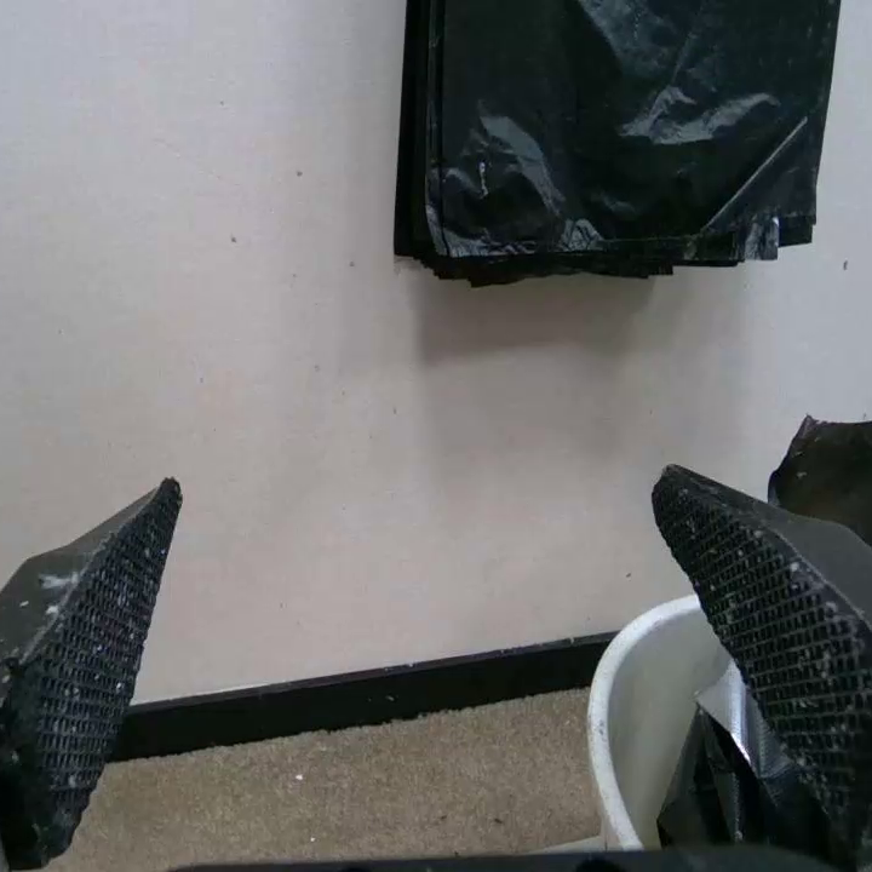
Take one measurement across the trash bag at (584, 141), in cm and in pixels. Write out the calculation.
Physical size ≈ 35.4 cm
Edge pixels: (400, 141), (821, 141)
Apparent size = 821 − 400 = 421 px
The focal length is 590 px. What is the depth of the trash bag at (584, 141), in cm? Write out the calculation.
Depth = focal length × physical size / apparent size = 590 × 35.4 / 421 = 49.6 cm
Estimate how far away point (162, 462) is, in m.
0.579
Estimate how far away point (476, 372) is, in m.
0.605
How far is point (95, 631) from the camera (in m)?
0.095
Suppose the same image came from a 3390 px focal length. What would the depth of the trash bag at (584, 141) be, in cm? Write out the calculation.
Depth = focal length × physical size / apparent size = 3390 × 35.4 / 421 = 285.0 cm
